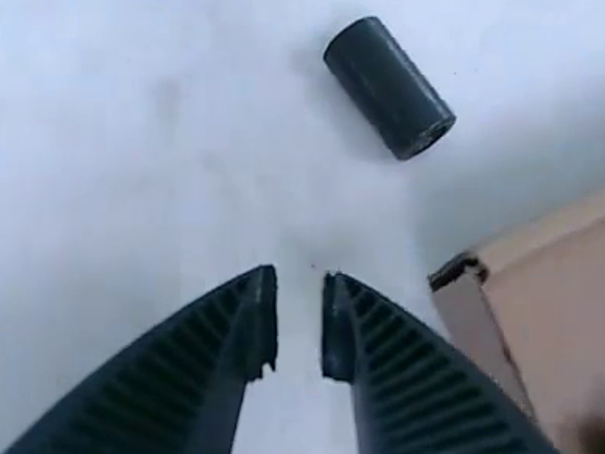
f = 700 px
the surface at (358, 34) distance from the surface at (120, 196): 80 mm
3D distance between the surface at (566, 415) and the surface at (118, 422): 143 mm
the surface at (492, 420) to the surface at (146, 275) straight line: 122 mm
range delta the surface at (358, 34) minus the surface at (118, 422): 98 mm
